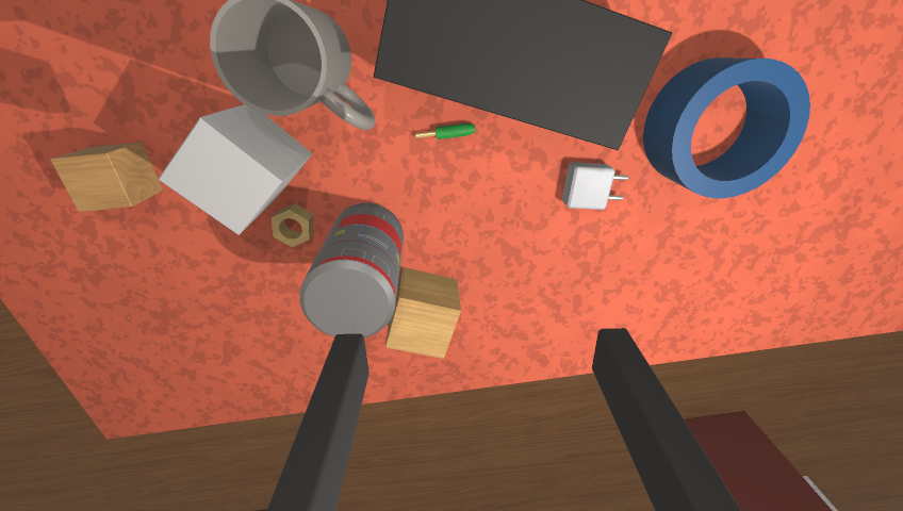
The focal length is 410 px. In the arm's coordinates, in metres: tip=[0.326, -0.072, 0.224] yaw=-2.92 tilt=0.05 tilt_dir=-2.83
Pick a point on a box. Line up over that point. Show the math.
Box: at (525, 61)
Going straight down, the gripper lands at: (450, 179)
Gap right in the image ≈ 0.047 m
Gap up in the image ≈ 0.098 m
Image right, in the arm's axes = (cos(yaw), sin(yaw)) = (cos(-2.92), sin(-2.92)) = (-0.976, -0.220)
Image up, in the arm's axes = (-sin(yaw), cos(yaw)) = (0.220, -0.976)
Move = gap right · image right + gap up · image up = 0.047 · (-0.976, -0.220) + 0.098 · (0.220, -0.976) = (-0.024, -0.106) m
Goal = tip + move = (0.326, -0.072) + (-0.024, -0.106) = (0.302, -0.178) m
Length of the move = √((-0.024)² + (-0.106)²) = 0.109 m
Lined up already (within 0.02 m)? 0.109 ≥ 0.02, so no
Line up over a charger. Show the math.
Charger: at (590, 185)
Going straight down, the gripper lands at: (450, 179)
Gap right in the image ≈ 0.123 m
Gap up in the image ≈ -0.004 m
Image right, in the arm's axes = (cos(yaw), sin(yaw)) = (cos(-2.92), sin(-2.92)) = (-0.976, -0.220)
Image up, in the arm's axes = (-sin(yaw), cos(yaw)) = (0.220, -0.976)
Move = gap right · image right + gap up · image up = 0.123 · (-0.976, -0.220) + (-0.004) · (0.220, -0.976) = (-0.121, -0.023) m
Goal = tip + move = (0.326, -0.072) + (-0.121, -0.023) = (0.205, -0.095) m
Length of the move = √((-0.121)² + (-0.023)²) = 0.123 m
Lined up already (within 0.02 m)? 0.123 ≥ 0.02, so no
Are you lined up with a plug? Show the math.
Plug: at (449, 131)
Going straight down, the gripper lands at: (450, 179)
Gap right in the image ≈ 0.001 m
Gap up in the image ≈ 0.045 m
Image right, in the arm's axes = (cos(yaw), sin(yaw)) = (cos(-2.92), sin(-2.92)) = (-0.976, -0.220)
Image up, in the arm's axes = (-sin(yaw), cos(yaw)) = (0.220, -0.976)
Move = gap right · image right + gap up · image up = 0.001 · (-0.976, -0.220) + 0.045 · (0.220, -0.976) = (0.009, -0.044) m
Goal = tip + move = (0.326, -0.072) + (0.009, -0.044) = (0.335, -0.116) m
Length of the move = √(0.009² + (-0.044)²) = 0.045 m
Lined up (within 0.02 m)? 0.045 ≥ 0.02, so no
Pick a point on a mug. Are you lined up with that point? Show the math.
Mug: at (285, 59)
Going straight down, the gripper lands at: (450, 179)
Gap right in the image ≈ -0.126 m
Gap up in the image ≈ 0.102 m
Image right, in the arm's axes = (cos(yaw), sin(yaw)) = (cos(-2.92), sin(-2.92)) = (-0.976, -0.220)
Image up, in the arm's axes = (-sin(yaw), cos(yaw)) = (0.220, -0.976)
Move = gap right · image right + gap up · image up = -0.126 · (-0.976, -0.220) + 0.102 · (0.220, -0.976) = (0.145, -0.072) m
Goal = tip + move = (0.326, -0.072) + (0.145, -0.072) = (0.471, -0.144) m
Length of the move = √(0.145² + (-0.072)²) = 0.162 m
Lined up (within 0.02 m)? 0.162 ≥ 0.02, so no
